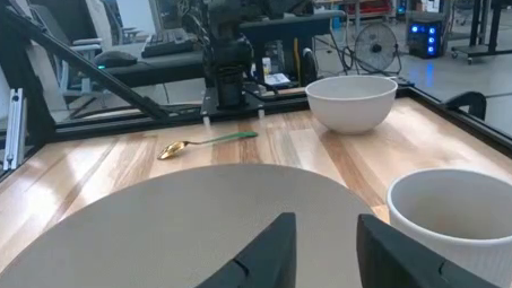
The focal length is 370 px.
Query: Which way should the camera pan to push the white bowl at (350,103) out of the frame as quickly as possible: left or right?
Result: left
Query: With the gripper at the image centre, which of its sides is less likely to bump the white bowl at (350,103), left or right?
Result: left
